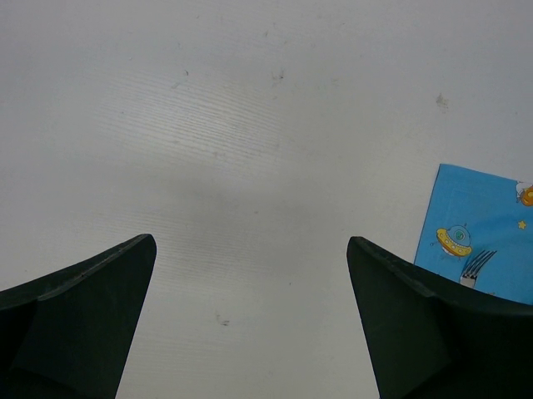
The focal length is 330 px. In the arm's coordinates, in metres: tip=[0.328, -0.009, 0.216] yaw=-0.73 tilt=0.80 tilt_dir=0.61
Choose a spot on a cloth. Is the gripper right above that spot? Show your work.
Cloth: at (476, 237)
Spot straight below the gripper: (216, 200)
Offset right in the picture: about 0.326 m
Offset up in the picture: about -0.053 m
Picture right, in the arm's axes = (cos(yaw), sin(yaw)) = (cos(-0.73), sin(-0.73)) = (0.745, -0.667)
Picture up, in the arm's axes = (-sin(yaw), cos(yaw)) = (0.667, 0.745)
Move = offset right * picture right + offset up * picture up = 0.326 * (0.745, -0.667) + (-0.053) * (0.667, 0.745) = (0.208, -0.257) m
New position = tip + move = (0.328, -0.009) + (0.208, -0.257) = (0.536, -0.266) m
Distance to move = sqrt(0.208^2 + (-0.257)^2) = 0.331 m
Lined up (within 0.02 m)? 0.331 >= 0.02, so no
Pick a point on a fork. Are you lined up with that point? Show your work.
Fork: at (470, 272)
Spot straight below the gripper: (216, 200)
Offset right in the picture: about 0.324 m
Offset up in the picture: about -0.099 m
Picture right, in the arm's axes = (cos(yaw), sin(yaw)) = (cos(-0.73), sin(-0.73)) = (0.745, -0.667)
Picture up, in the arm's axes = (-sin(yaw), cos(yaw)) = (0.667, 0.745)
Move = offset right * picture right + offset up * picture up = 0.324 * (0.745, -0.667) + (-0.099) * (0.667, 0.745) = (0.175, -0.290) m
New position = tip + move = (0.328, -0.009) + (0.175, -0.290) = (0.503, -0.299) m
Distance to move = sqrt(0.175^2 + (-0.290)^2) = 0.339 m
Lined up (within 0.02 m)? 0.339 >= 0.02, so no
